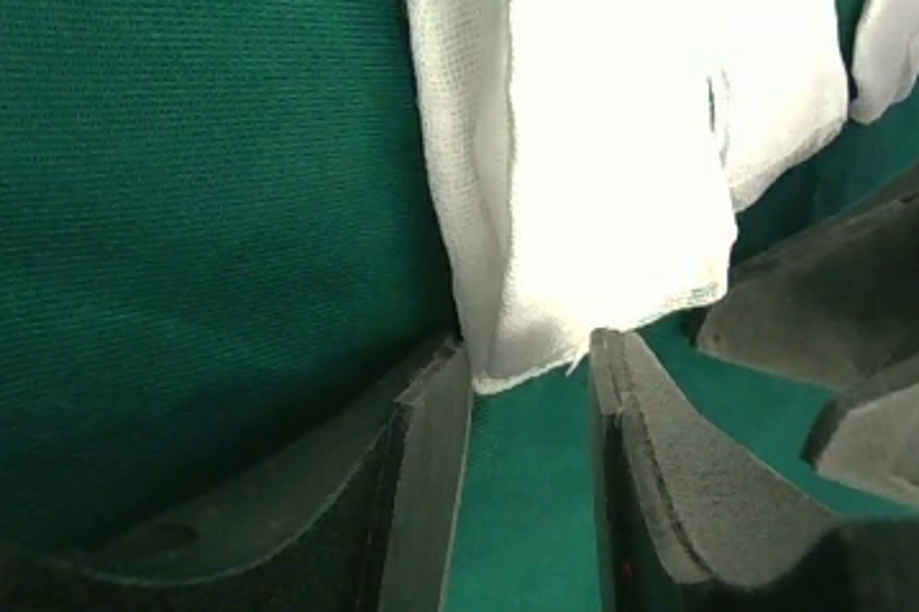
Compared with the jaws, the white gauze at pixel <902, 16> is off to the right.
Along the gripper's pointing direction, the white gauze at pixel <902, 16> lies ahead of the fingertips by 11 cm.
